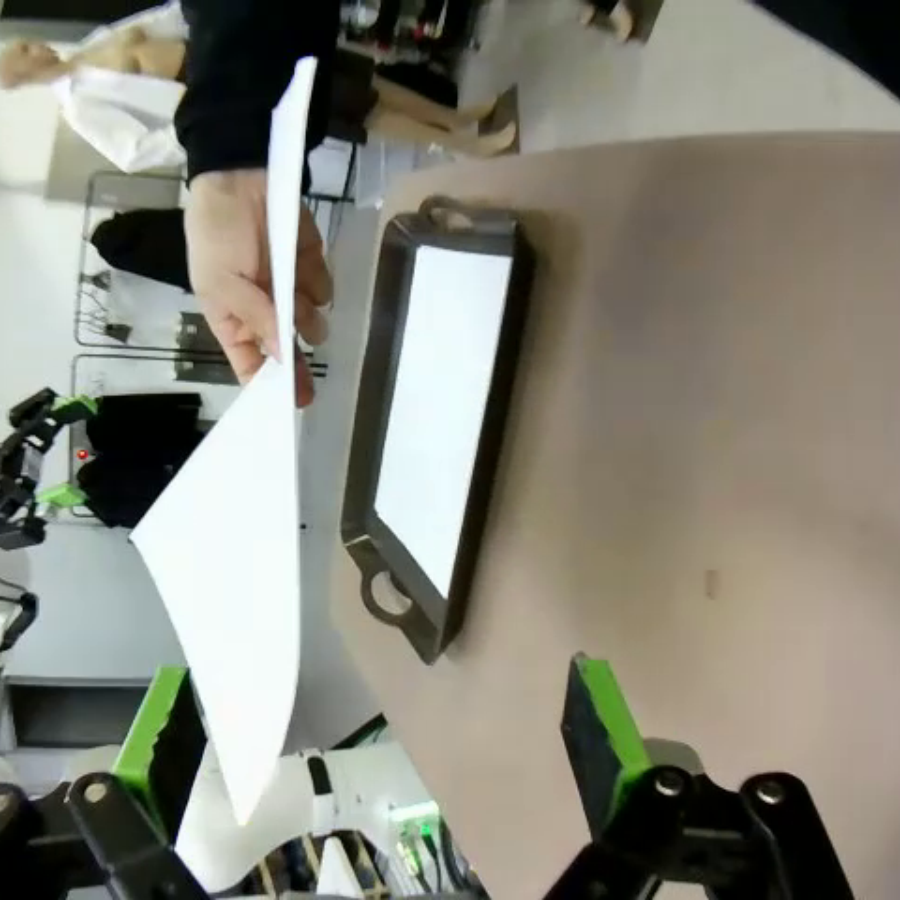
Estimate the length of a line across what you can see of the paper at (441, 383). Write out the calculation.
Real span ~ 29.8 cm
Edge pixels: (412, 557), (464, 254)
Span in the image = sqrt((464 - 412)**2 + (557 - 254)**2) = 307 px
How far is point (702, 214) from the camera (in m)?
0.331
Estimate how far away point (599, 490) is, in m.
0.420
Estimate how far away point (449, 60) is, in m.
2.618
